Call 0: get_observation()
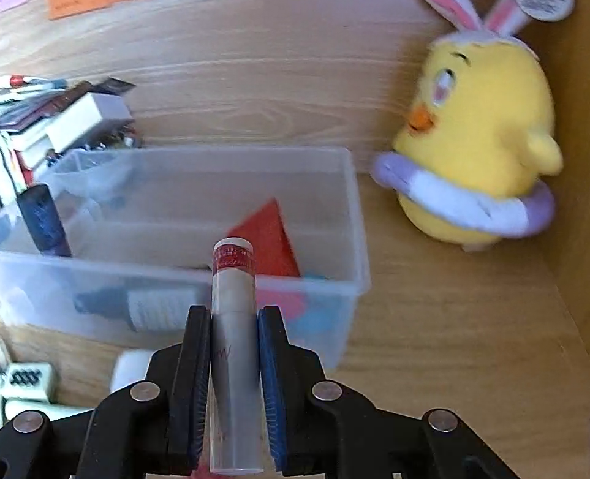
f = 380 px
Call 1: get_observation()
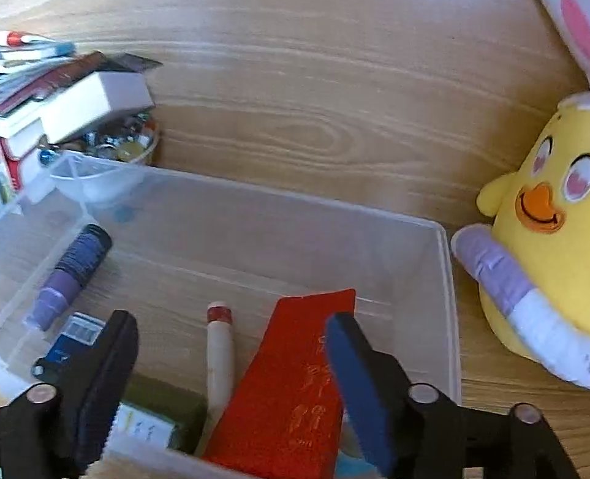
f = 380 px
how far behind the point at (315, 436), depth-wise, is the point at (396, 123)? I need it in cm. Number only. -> 14.1
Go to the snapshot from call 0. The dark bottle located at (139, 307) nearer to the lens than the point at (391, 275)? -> Yes.
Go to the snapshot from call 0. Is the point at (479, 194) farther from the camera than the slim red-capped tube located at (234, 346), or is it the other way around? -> point at (479, 194)
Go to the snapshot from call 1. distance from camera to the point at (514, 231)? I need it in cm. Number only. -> 20.7
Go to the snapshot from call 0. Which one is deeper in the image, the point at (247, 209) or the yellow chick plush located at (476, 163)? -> point at (247, 209)
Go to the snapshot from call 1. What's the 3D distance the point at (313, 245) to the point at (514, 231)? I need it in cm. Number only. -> 13.0
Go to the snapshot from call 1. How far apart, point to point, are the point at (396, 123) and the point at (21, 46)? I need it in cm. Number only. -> 35.2
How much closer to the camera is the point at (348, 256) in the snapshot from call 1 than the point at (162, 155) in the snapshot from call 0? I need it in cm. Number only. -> 6.9
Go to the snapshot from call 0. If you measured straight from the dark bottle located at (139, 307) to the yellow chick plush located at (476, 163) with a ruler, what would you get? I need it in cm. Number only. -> 23.6
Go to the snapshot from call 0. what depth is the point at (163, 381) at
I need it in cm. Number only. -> 8.2
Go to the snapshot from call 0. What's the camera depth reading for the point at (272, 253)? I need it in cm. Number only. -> 25.0
